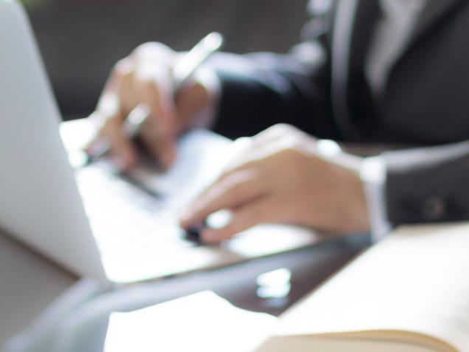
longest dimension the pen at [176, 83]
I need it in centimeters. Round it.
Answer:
13
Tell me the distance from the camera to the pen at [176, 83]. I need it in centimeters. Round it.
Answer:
76
